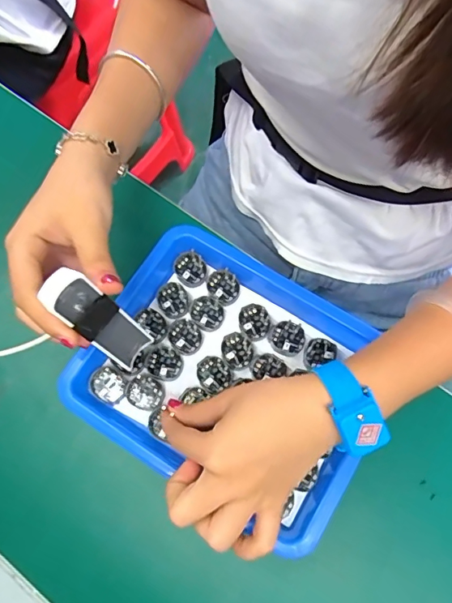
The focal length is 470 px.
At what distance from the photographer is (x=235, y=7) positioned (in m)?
0.251

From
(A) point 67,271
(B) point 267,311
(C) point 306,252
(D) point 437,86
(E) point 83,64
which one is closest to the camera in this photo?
(D) point 437,86

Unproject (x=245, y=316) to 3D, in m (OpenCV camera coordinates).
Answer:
(0.016, 0.012, 0.381)

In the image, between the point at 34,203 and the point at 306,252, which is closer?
the point at 34,203

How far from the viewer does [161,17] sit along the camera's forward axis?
0.369m

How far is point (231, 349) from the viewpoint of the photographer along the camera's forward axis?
0.373m

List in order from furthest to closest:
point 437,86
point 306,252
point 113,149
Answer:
point 306,252
point 113,149
point 437,86

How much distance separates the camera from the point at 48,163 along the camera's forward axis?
63.4 cm

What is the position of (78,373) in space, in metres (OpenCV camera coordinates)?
(-0.113, 0.055, 0.358)

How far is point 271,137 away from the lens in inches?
16.31

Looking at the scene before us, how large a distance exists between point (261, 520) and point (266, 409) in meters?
0.073

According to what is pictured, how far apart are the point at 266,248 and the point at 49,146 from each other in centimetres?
34.5

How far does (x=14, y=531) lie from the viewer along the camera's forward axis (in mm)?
342

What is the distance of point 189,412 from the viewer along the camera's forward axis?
330mm

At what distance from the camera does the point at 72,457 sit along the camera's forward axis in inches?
14.18

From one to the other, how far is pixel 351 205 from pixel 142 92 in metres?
0.190

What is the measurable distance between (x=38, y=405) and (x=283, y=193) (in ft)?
0.902

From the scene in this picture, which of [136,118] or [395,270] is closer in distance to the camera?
[136,118]

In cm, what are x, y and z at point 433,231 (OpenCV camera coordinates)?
(17.8, -6.0, 40.3)

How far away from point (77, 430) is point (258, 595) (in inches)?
7.22

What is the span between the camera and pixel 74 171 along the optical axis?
0.305 metres

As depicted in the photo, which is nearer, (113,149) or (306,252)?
(113,149)
